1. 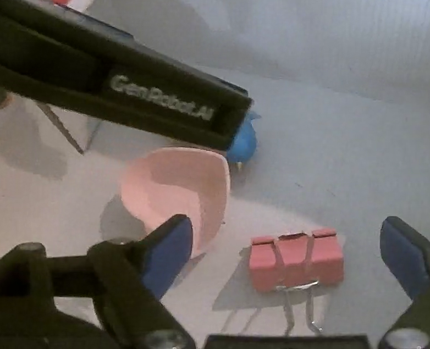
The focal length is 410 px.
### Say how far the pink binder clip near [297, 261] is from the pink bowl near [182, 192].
It comes to 9.0 cm.

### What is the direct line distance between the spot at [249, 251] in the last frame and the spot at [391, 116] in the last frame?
I'd say 13.4 cm.

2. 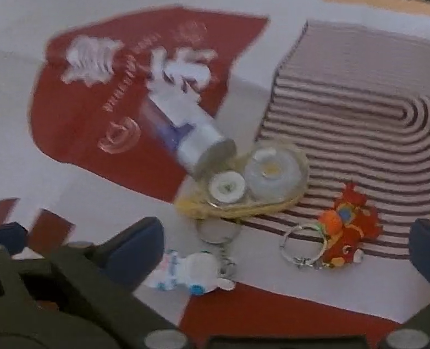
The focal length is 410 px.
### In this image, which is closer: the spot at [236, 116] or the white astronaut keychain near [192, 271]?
The white astronaut keychain near [192, 271] sits closer.

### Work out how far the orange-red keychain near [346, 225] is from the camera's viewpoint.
Looks like 23.8 cm.

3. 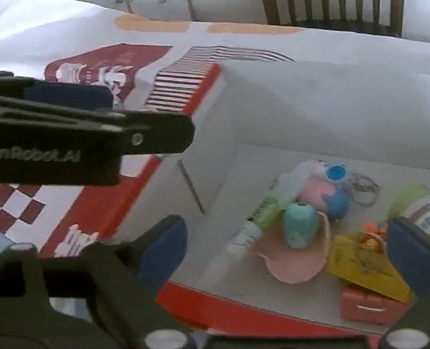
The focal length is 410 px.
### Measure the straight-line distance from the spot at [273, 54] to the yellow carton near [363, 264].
About 35.5 cm apart.

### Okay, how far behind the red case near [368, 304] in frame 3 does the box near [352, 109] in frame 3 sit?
7.6 cm farther.

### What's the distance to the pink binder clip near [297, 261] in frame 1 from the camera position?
Looks like 21.6 cm.

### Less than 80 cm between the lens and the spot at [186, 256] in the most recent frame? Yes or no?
yes

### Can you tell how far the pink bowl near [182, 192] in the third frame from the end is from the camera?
26.7 cm from the camera.

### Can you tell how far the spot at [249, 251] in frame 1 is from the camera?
It's 24.5 cm away.

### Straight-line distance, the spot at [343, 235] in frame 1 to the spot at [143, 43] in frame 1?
About 21.2 cm.

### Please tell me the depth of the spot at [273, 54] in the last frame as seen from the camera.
54.5 cm, roughly.

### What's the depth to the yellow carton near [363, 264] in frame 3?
The depth is 27.8 cm.

